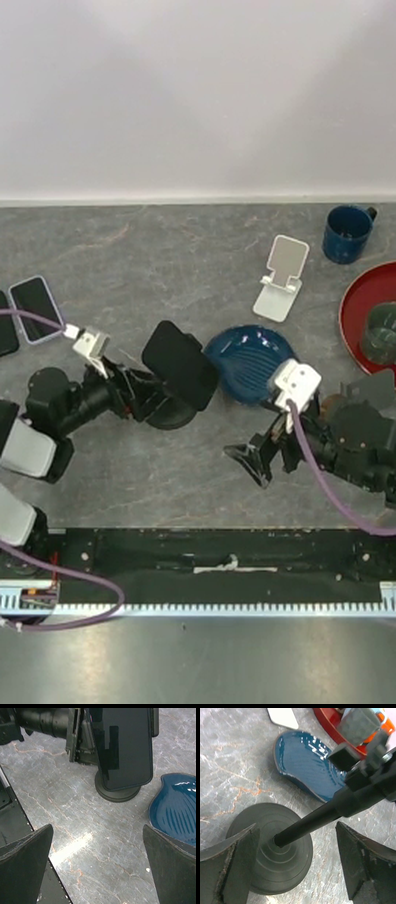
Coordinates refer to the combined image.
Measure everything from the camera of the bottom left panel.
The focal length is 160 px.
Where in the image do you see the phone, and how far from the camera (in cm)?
(125, 746), 20.4 cm

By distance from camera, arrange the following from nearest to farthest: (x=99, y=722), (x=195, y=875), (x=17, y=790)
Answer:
(x=195, y=875) → (x=99, y=722) → (x=17, y=790)

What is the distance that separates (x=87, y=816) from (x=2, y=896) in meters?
0.29

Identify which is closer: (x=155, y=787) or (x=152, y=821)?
(x=152, y=821)

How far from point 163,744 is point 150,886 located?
0.35 metres

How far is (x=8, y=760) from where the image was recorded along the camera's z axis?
0.45 meters

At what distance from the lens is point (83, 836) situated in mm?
340

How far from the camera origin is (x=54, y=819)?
1.188ft

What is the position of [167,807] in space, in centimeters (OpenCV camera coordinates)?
(14.9, 0.3, 33.9)

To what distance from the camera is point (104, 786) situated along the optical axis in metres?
0.24

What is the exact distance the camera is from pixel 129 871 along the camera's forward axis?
30.5cm

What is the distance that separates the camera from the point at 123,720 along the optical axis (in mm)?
189

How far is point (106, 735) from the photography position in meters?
0.20

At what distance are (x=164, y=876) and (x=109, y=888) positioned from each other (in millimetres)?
223

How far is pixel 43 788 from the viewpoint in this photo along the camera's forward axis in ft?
1.31

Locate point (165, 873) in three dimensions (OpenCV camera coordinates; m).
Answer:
(0.043, 0.042, 0.099)

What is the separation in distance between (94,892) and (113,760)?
9.35 inches

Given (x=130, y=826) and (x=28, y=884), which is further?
(x=130, y=826)
